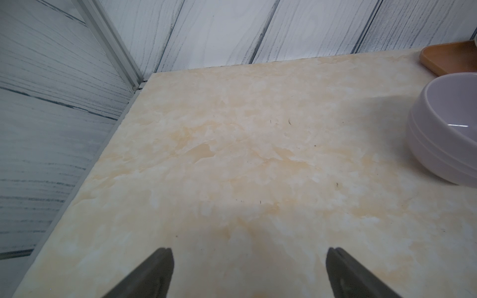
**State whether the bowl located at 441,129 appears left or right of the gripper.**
Right

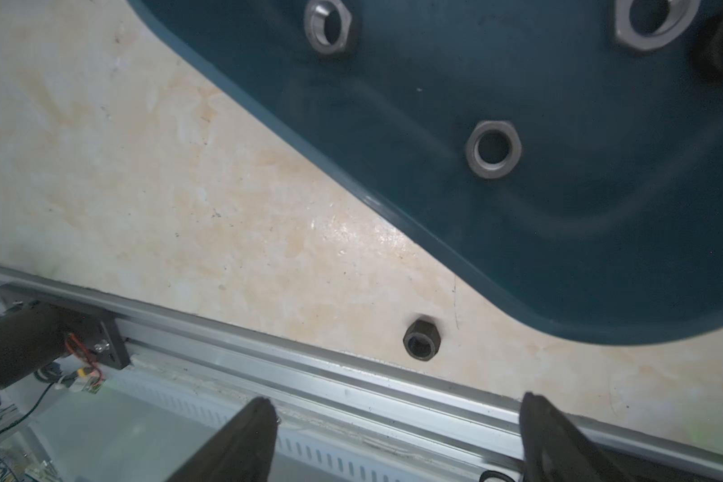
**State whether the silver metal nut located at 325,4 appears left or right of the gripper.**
Left

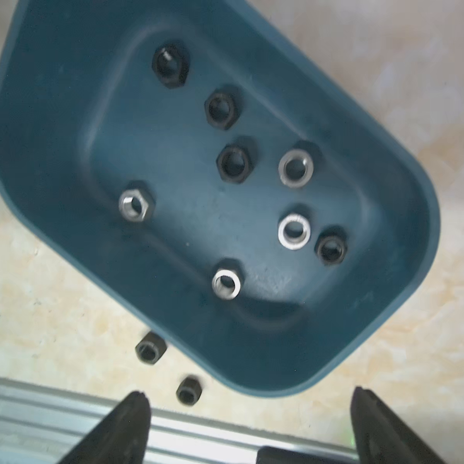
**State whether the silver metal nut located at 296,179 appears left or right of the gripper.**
Right

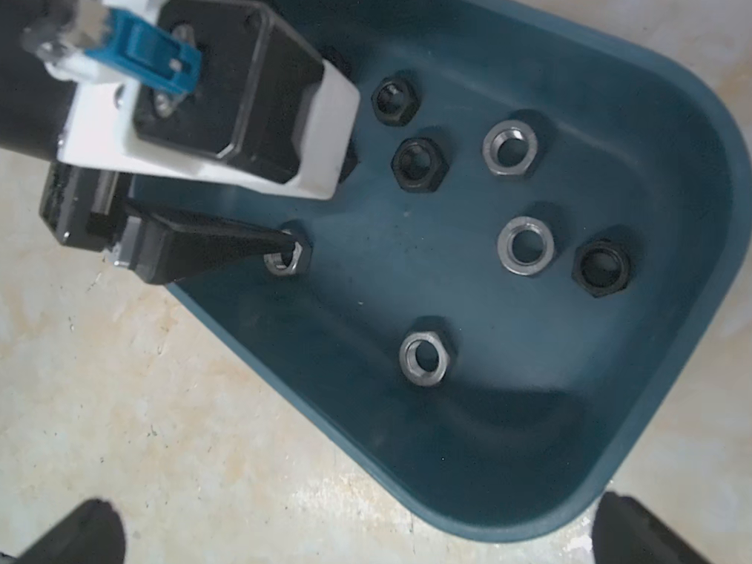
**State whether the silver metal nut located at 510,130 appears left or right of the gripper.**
Right

